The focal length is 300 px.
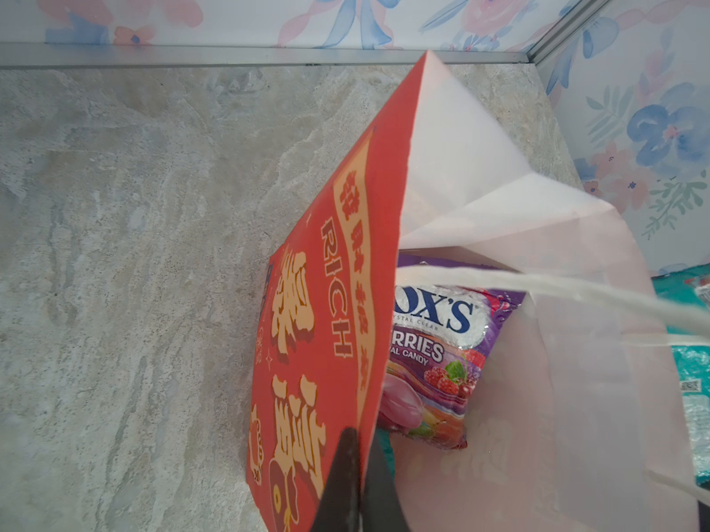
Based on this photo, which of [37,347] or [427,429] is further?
[37,347]

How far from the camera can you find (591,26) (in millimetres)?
597

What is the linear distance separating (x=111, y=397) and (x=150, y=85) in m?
0.287

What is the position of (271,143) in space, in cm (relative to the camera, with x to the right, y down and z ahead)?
(-9.9, -13.6, 36.1)

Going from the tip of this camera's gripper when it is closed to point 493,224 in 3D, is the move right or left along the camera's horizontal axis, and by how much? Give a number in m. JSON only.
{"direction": "right", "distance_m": 0.065}

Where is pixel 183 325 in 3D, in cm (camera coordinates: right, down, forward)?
(-16.2, 5.3, 28.7)

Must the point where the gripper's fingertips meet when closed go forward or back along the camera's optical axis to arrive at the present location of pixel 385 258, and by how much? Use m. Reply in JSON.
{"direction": "back", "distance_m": 0.025}

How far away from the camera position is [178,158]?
0.316 m

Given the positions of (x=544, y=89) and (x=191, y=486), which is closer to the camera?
(x=191, y=486)

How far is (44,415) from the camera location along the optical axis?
237 millimetres

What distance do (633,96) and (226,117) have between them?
0.739m

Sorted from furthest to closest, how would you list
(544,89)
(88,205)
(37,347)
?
(544,89) > (88,205) > (37,347)

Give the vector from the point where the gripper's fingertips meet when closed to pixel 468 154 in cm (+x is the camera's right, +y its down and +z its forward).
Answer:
(3.7, -8.8, 0.8)

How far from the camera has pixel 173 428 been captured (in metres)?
0.267

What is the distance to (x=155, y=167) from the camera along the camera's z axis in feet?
1.003

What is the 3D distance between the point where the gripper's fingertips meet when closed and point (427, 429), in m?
0.148

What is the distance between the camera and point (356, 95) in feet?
1.402

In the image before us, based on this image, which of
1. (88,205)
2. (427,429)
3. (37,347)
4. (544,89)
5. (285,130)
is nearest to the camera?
(427,429)

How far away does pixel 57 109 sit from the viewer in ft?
0.928

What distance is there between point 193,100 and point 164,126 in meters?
0.043

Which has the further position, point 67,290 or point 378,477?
point 67,290

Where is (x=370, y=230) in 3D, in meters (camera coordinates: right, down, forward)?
(0.004, -0.008, 0.077)

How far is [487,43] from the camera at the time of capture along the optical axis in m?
0.599

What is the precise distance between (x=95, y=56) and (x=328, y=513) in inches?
16.99

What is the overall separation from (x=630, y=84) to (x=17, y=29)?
90.0 cm

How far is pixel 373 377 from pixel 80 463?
1.003 feet

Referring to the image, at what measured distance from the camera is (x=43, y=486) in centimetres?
22.9
